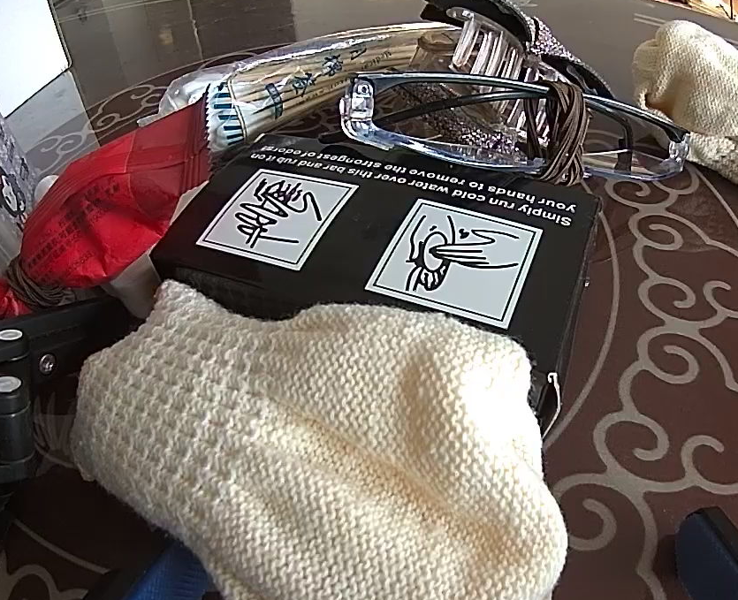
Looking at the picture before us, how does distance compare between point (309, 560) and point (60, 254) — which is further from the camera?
point (60, 254)

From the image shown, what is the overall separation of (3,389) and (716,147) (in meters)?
0.225

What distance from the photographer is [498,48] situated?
14.3 centimetres

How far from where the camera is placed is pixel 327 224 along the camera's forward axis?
12.4cm

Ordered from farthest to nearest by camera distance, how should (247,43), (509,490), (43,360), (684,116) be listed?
(247,43), (684,116), (43,360), (509,490)

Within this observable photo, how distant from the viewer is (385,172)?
0.440 feet

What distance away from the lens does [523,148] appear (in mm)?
135

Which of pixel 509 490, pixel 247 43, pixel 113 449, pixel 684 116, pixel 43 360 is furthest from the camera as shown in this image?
pixel 247 43

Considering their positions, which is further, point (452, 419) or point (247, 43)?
point (247, 43)

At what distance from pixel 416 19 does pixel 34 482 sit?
310 millimetres

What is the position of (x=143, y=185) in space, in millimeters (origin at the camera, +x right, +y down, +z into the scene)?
(-53, -27, 118)

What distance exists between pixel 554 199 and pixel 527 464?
0.233 ft

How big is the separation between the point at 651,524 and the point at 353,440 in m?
0.075

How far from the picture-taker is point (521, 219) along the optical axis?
0.119m

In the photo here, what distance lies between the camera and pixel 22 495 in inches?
4.92

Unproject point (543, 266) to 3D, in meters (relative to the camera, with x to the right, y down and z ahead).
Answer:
(0.036, -0.007, 0.109)

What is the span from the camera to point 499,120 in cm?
13.9

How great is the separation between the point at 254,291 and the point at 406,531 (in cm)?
6.3

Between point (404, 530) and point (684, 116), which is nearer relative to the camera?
point (404, 530)

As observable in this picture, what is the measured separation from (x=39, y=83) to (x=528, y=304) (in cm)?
40.4

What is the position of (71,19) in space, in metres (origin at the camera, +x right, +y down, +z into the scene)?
(-0.345, -0.320, 0.490)

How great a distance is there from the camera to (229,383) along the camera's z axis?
0.292 feet

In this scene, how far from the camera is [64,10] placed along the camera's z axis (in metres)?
0.549
